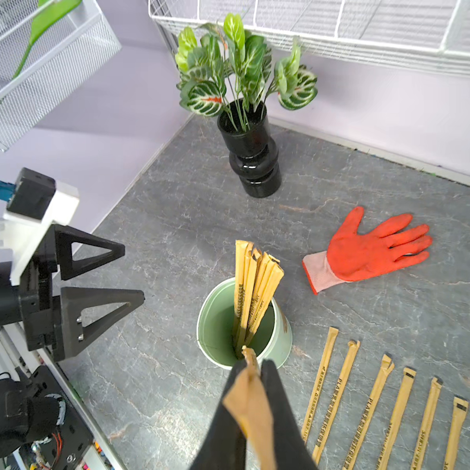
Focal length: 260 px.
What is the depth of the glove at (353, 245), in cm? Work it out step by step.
True size ≈ 21.9 cm
Endpoints: (302, 261), (423, 224)
Size in the image = sqrt((423 - 302)^2 + (261 - 224)^2) = 127 px
Depth = focal length * true size / size in the image = 260 * 21.9 / 127 = 44.8 cm
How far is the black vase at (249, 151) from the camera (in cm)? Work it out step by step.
True size ≈ 9.4 cm
Endpoints: (229, 158), (275, 144)
Size in the image = sqrt((275 - 229)^2 + (158 - 144)^2) = 48 px
Depth = focal length * true size / size in the image = 260 * 9.4 / 48 = 50.9 cm
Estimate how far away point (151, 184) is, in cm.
70.8
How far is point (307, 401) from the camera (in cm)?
40.5
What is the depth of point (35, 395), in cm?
49.9
